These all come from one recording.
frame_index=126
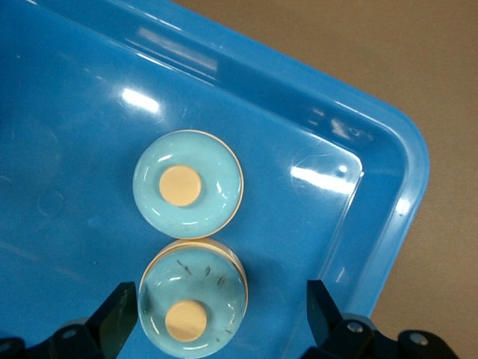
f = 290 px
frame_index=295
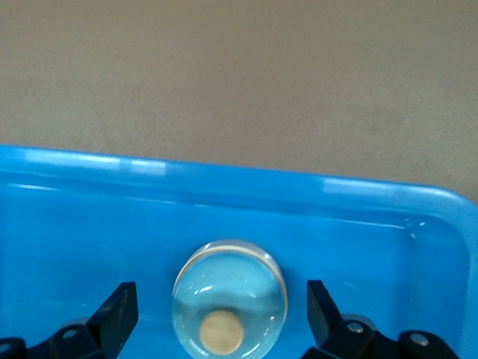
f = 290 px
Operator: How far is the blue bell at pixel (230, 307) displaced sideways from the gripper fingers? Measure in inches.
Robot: 0.2 inches right or so.
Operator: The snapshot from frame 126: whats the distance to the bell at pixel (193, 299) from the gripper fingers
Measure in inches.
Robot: Estimated at 1.1 inches.
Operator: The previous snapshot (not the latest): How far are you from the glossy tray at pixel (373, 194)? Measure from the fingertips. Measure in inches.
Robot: About 4.1 inches.
